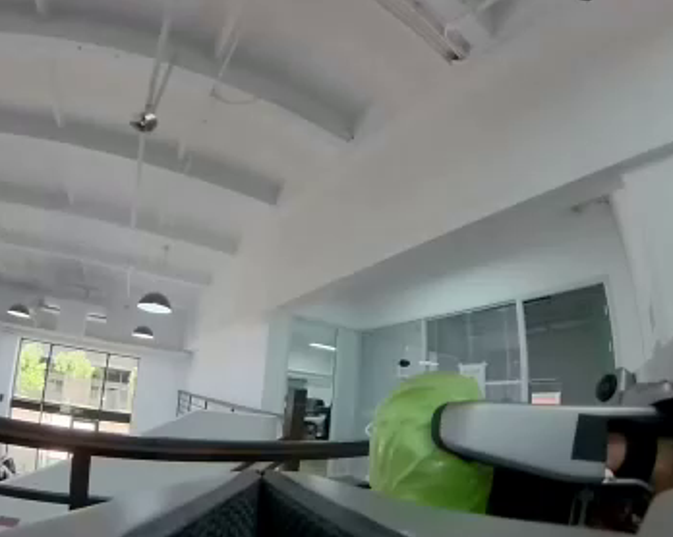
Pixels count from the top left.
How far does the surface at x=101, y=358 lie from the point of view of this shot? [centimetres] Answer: 541.0 cm
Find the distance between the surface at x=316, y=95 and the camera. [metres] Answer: 2.790 m
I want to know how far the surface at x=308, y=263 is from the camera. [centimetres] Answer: 310.6 cm
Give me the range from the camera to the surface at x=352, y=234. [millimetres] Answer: 2652 mm
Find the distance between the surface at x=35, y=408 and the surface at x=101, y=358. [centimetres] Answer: 225.9 cm
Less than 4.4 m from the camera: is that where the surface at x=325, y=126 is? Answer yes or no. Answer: yes
